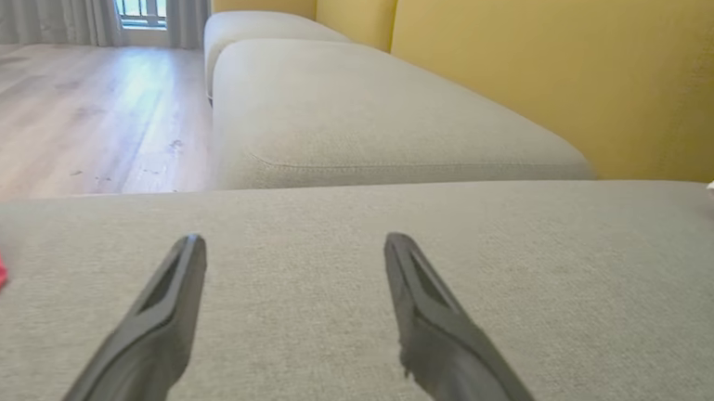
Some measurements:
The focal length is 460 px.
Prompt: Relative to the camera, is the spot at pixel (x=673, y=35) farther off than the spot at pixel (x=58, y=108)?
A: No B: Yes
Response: A

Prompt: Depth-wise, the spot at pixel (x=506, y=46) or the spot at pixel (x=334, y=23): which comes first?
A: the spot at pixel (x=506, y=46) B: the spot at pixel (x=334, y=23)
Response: A

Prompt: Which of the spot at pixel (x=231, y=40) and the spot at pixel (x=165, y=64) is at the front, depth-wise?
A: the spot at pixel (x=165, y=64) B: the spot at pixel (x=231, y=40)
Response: B

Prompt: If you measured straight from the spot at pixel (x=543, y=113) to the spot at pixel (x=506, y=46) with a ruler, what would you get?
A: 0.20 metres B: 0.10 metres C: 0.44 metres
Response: A

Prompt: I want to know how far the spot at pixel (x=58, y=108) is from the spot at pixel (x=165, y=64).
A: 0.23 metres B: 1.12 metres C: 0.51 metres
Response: B

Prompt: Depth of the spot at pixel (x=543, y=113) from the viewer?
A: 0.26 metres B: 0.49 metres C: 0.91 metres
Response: C

